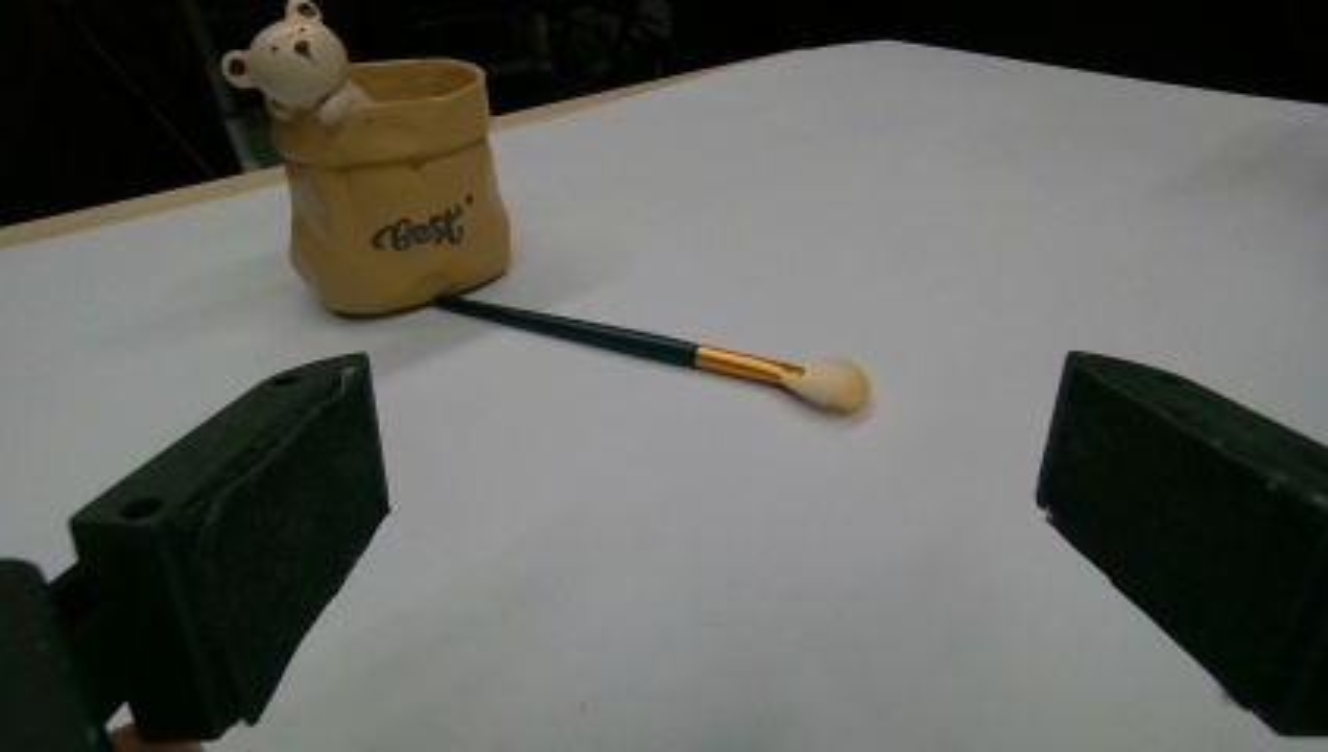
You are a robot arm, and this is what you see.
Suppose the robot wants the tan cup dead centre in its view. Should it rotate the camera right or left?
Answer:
Left.
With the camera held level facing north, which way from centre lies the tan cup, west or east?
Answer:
West.
